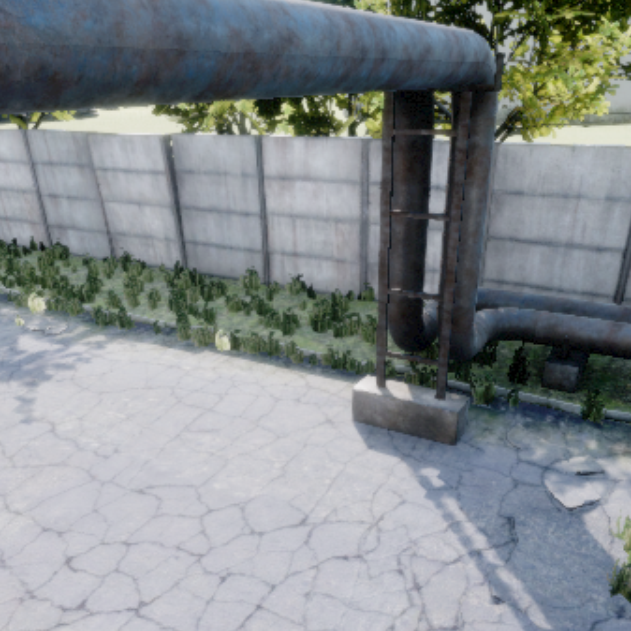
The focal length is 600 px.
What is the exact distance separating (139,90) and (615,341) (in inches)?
354

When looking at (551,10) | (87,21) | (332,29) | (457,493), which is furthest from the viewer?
(551,10)

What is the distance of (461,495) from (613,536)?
188 cm

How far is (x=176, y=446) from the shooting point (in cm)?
908

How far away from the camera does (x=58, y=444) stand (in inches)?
363

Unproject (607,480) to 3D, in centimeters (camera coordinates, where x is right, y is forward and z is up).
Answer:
(405, 796, -231)

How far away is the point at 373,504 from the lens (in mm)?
7586

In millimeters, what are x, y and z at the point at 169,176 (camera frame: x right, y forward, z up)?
(-3943, 17166, 3564)

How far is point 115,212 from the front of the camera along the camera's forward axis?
18.8m

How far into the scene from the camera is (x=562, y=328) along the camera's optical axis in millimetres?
10239

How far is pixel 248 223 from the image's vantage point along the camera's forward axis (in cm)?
1661

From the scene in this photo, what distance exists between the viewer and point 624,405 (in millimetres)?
9960

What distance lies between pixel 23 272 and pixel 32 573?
45.3ft

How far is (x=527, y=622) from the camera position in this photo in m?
5.61

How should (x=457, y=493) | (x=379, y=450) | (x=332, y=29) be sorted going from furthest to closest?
(x=379, y=450), (x=457, y=493), (x=332, y=29)

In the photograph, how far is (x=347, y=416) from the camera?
9.84 m

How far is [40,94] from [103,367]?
9.99 meters

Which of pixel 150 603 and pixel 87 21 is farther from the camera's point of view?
pixel 150 603

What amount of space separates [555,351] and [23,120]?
68.4 ft

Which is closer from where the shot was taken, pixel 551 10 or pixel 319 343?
pixel 319 343

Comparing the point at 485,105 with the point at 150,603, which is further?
the point at 485,105

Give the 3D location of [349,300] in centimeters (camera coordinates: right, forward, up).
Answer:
(81, 1447, 24)

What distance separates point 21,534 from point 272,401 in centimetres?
451
